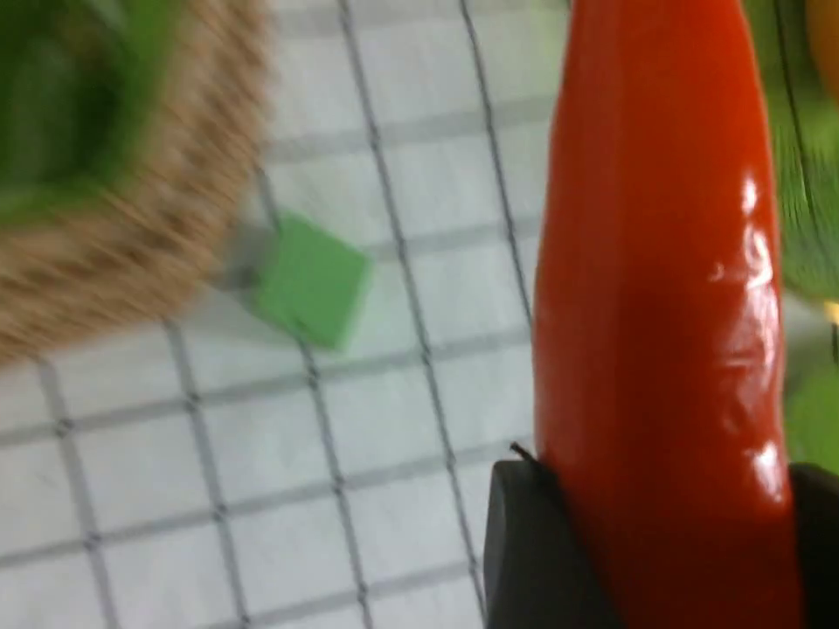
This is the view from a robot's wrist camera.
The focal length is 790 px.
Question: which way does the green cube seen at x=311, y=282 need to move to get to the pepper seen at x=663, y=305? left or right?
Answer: right

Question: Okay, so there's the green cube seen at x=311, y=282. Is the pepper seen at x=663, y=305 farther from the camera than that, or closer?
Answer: closer

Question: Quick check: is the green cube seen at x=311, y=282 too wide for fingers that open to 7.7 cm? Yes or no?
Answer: no

